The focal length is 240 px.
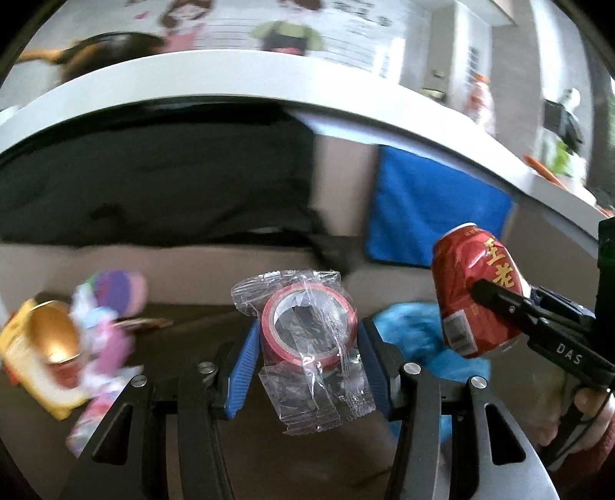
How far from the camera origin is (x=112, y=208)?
0.668ft

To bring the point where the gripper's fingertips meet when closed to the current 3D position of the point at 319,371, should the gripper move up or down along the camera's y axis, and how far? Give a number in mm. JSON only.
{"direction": "down", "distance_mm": 21}

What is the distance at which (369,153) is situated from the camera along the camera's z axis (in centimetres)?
26.1

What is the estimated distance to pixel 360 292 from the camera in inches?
15.00

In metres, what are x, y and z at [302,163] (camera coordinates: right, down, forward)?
(-0.006, -0.106, 0.245)

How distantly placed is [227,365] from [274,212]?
8.20 inches

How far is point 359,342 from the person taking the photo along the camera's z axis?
111 millimetres

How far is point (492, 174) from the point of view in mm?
305

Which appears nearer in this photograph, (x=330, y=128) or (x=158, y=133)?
(x=158, y=133)

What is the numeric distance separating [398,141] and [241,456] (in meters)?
0.404

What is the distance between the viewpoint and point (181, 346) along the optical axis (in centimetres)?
25.5

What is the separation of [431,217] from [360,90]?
0.208 meters

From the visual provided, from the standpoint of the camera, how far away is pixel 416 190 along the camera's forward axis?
0.288 metres

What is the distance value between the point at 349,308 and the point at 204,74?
0.240 m

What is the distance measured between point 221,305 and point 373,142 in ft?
1.010

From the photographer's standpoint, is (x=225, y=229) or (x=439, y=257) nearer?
(x=439, y=257)

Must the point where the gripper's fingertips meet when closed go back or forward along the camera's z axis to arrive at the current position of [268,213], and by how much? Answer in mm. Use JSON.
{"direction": "forward", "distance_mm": 133}

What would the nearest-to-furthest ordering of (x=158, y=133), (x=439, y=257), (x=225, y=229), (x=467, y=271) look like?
(x=467, y=271) < (x=439, y=257) < (x=158, y=133) < (x=225, y=229)

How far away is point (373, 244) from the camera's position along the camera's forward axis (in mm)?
318

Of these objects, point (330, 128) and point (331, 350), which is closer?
point (331, 350)

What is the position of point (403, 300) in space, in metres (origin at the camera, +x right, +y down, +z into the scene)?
(0.181, 0.076, 0.418)

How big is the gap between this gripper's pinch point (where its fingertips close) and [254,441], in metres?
0.160

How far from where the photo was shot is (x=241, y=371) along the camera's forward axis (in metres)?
0.082

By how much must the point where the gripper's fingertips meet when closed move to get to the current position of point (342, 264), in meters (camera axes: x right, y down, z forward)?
(0.044, -0.029, 0.170)

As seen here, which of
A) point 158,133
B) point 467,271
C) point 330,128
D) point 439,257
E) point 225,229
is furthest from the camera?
point 225,229

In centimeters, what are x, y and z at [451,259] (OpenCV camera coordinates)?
(11.1, -0.1, 16.0)

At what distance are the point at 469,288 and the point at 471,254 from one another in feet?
0.085
